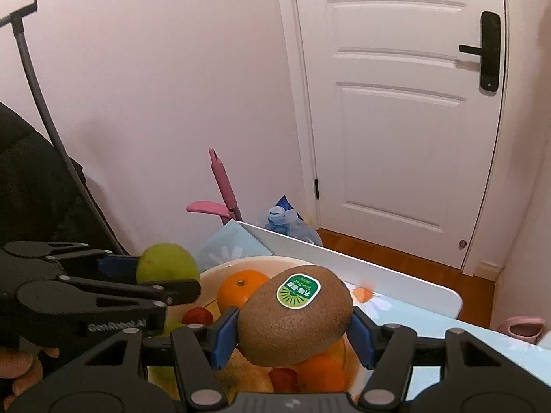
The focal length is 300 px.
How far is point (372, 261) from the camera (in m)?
1.366
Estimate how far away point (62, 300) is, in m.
0.111
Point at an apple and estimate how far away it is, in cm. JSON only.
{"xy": [167, 263], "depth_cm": 20.6}
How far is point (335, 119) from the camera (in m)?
1.125
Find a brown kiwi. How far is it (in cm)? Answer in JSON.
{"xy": [296, 324], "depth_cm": 11.7}
